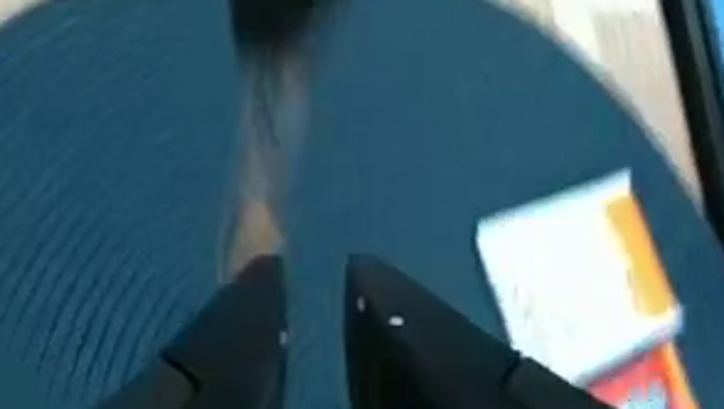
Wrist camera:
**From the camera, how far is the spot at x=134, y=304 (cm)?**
26

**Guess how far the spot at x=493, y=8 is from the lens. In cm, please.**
35

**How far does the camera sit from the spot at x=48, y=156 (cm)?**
26

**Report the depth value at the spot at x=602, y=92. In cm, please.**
37

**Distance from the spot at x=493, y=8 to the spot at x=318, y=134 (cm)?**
11

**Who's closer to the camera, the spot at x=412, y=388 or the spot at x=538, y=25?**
spot at x=412, y=388

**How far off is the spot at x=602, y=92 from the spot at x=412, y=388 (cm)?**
32

